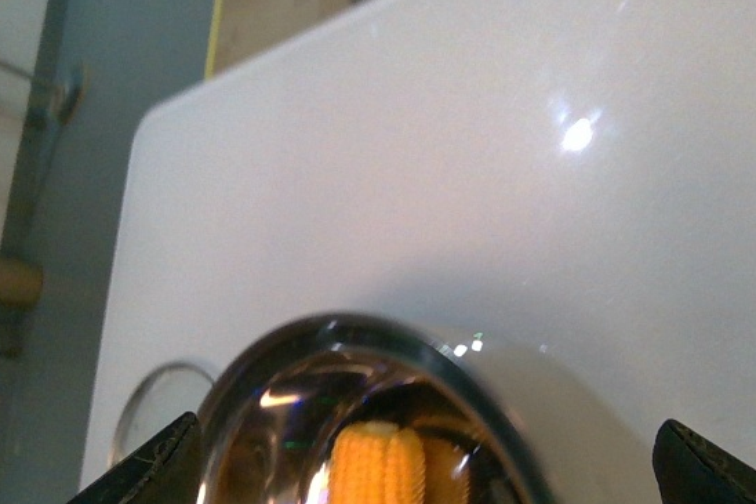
(1) fingertips to the corn located at (377, 464), forward component along the gripper's axis only? Reply in plain English.
Solution: It's 131 millimetres.
(2) Give the vertical distance between the gripper's pointing direction and the corn located at (377, 464) in the hand-mounted camera view. Reply in plain English.
Solution: 140 millimetres down in the tool frame.
(3) Is the target, the corn located at (377, 464), left or right of where the fingers are? Reply in plain English.
Solution: My answer: left.
